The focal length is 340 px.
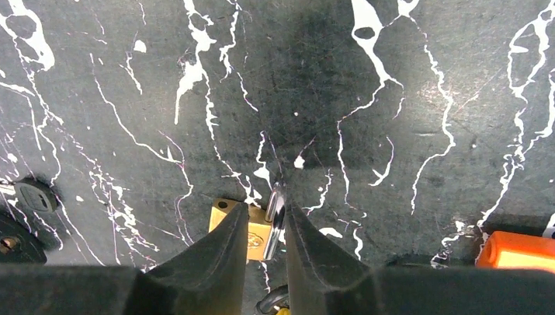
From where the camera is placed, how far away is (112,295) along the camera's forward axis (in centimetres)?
3.9

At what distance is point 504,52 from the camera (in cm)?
12.0

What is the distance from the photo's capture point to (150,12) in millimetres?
141

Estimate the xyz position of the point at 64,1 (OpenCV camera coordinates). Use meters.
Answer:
(-0.094, -0.069, 0.146)

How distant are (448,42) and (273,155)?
8.7cm

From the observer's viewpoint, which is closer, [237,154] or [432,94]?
[432,94]

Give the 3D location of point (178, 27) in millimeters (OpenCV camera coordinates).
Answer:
(-41, -54, 141)

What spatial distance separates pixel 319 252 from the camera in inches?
3.56

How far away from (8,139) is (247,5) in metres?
0.178

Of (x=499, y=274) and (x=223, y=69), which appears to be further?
(x=223, y=69)

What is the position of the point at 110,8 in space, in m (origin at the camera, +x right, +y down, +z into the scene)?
(-0.072, -0.064, 0.143)

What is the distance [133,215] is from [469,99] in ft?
0.646

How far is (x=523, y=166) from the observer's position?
142 millimetres

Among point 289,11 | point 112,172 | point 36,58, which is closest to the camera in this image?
point 289,11

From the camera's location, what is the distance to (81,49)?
15.7 cm

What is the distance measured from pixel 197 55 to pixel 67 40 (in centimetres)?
6.6

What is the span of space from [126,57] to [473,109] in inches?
5.94

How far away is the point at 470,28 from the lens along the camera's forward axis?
0.119 meters

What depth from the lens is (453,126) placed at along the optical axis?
0.139 metres

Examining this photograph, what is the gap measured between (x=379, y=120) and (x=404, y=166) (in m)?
0.026

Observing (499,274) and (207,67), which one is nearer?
(499,274)

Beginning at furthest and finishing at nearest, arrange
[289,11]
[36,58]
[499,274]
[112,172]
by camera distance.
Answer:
[112,172] > [36,58] > [289,11] > [499,274]

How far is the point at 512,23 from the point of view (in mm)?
115
